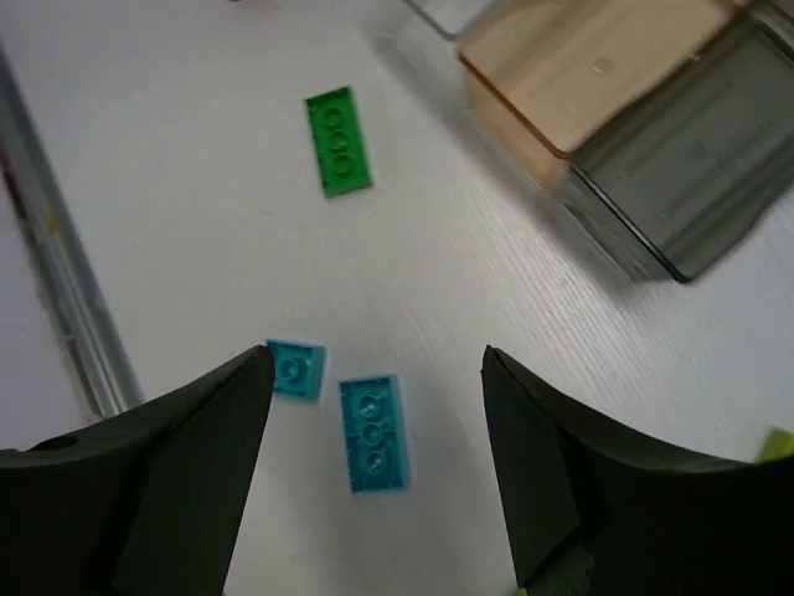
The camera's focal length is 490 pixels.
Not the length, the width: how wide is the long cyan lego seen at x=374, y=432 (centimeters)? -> 3.3 centimeters, roughly.
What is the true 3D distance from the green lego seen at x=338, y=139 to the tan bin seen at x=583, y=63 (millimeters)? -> The distance is about 157 millimeters.
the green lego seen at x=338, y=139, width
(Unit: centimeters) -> Probably around 3.3 centimeters.
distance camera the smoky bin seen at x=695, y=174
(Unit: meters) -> I'd say 0.273 meters.
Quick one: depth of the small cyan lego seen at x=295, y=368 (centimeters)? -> It's roughly 28.8 centimeters from the lens.
